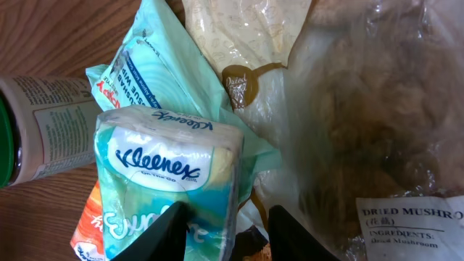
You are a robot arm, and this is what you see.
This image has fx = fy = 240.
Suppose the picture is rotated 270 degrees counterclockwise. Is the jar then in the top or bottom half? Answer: Top
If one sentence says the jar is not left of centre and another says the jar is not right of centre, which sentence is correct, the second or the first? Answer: The second
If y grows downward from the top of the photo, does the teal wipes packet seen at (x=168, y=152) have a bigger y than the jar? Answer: Yes
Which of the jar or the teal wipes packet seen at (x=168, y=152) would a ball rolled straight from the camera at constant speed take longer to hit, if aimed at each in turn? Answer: The jar
